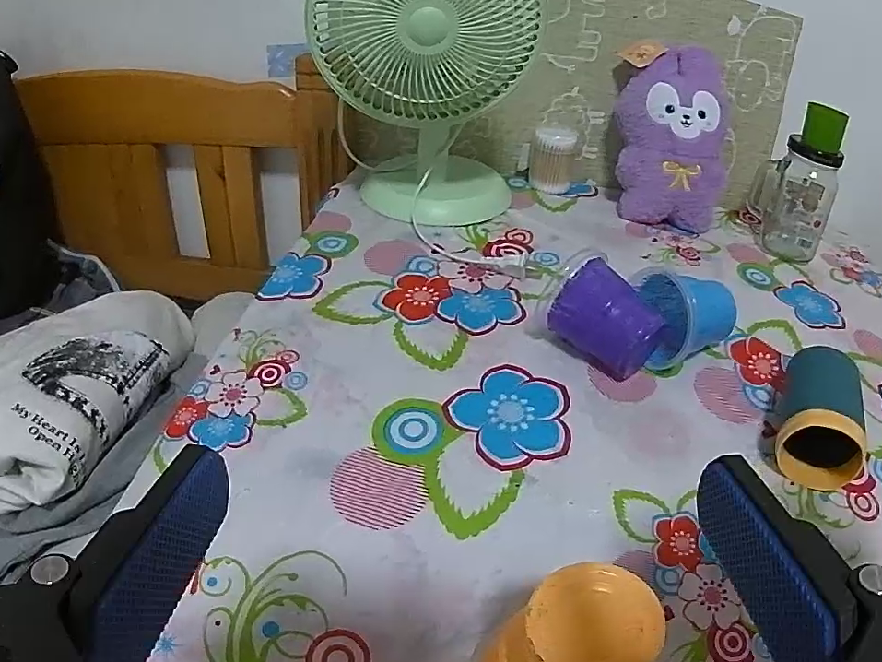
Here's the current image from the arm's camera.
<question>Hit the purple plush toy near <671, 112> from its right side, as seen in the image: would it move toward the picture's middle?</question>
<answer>yes</answer>
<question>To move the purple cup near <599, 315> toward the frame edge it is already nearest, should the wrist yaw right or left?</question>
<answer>left</answer>
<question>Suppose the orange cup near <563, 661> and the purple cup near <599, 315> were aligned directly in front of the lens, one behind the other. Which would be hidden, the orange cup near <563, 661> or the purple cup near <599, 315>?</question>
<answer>the purple cup</answer>
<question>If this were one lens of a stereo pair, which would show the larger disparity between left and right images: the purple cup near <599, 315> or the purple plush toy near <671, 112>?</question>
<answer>the purple cup</answer>
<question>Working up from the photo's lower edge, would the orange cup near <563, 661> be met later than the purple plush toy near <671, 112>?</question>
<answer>no</answer>
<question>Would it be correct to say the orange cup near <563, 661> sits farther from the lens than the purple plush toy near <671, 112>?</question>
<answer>no</answer>
